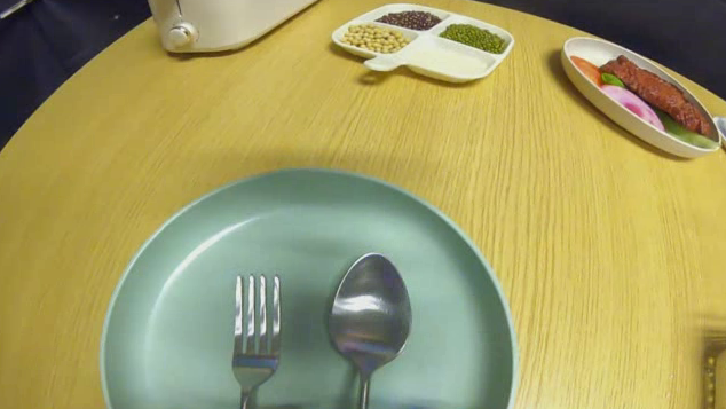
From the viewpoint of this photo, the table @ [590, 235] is 21 cm away.
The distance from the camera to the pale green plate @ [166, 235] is 18 cm.
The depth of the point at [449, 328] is 17 cm.
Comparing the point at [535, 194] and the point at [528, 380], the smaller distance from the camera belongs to the point at [528, 380].
